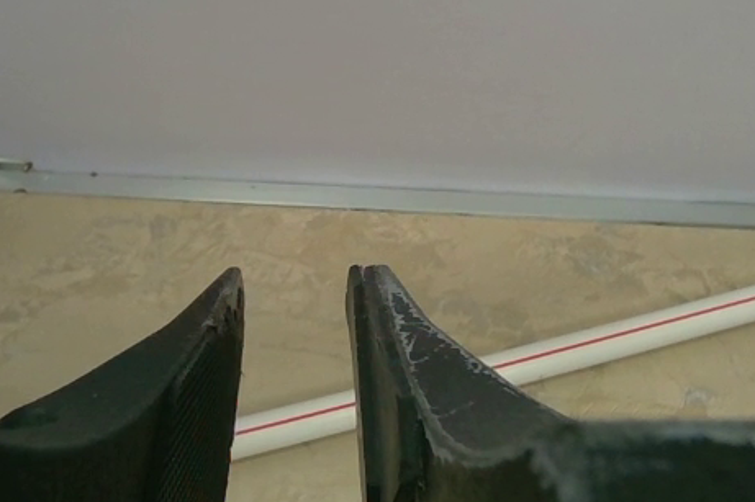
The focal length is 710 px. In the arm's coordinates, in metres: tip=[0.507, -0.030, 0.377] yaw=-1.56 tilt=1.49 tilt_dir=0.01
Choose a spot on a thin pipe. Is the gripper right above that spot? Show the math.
Thin pipe: at (300, 422)
Spot straight below the gripper: below the image
Offset right in the image: about -0.012 m
Offset up in the image: about 0.076 m
Image right, in the arm's axes = (cos(yaw), sin(yaw)) = (cos(-1.56), sin(-1.56)) = (0.011, -1.000)
Image up, in the arm's axes = (-sin(yaw), cos(yaw)) = (1.000, 0.011)
Move = offset right * image right + offset up * image up = -0.012 * (0.011, -1.000) + 0.076 * (1.000, 0.011) = (0.076, 0.013) m
New position = tip + move = (0.507, -0.030) + (0.076, 0.013) = (0.583, -0.017) m
Length of the move = sqrt(0.076^2 + 0.013^2) = 0.077 m
Lined up (within 0.02 m)? 0.077 >= 0.02, so no
